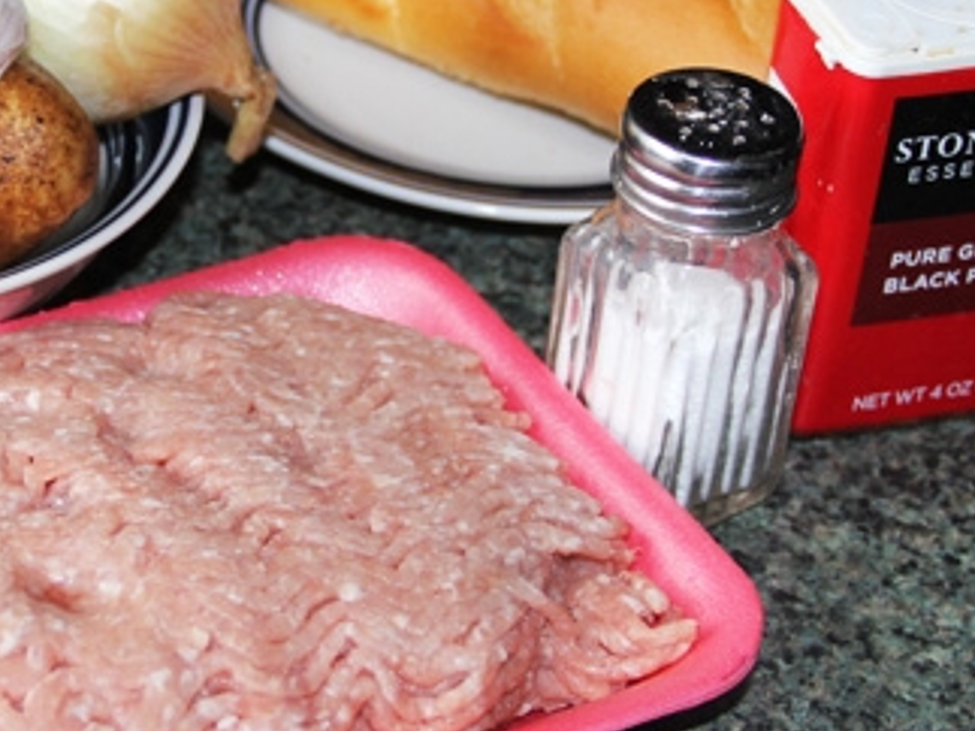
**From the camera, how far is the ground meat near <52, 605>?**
Looks like 60.6 centimeters.

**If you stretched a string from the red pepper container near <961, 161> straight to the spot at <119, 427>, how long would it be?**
Somewhere around 18.0 centimeters.

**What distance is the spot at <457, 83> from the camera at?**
Somewhere near 82.0 centimeters.

